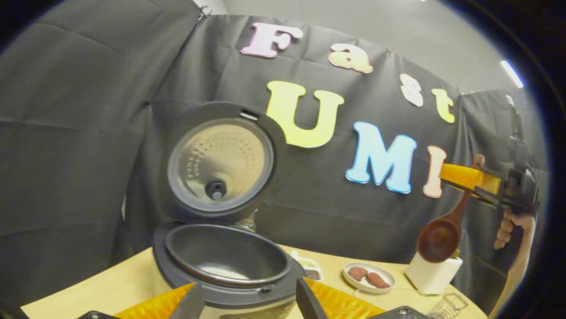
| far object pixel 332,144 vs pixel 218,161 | pixel 332,144 |
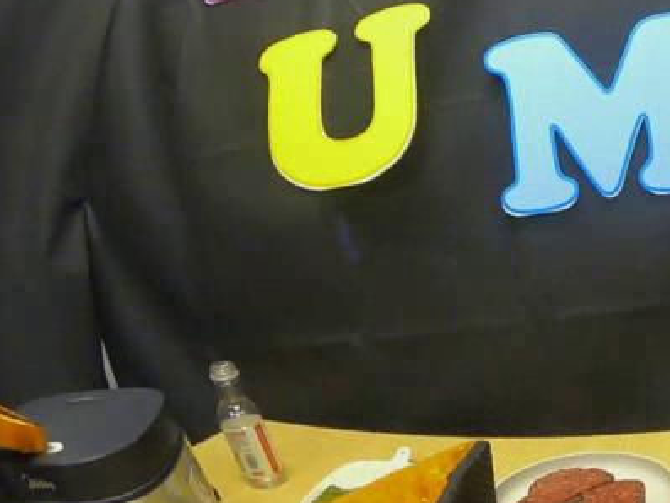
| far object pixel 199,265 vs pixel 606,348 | pixel 199,265 |
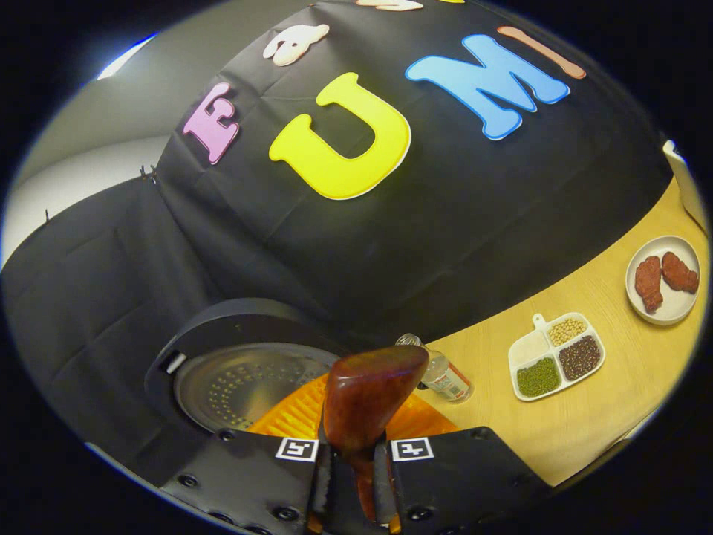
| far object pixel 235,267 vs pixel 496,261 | pixel 235,267 |
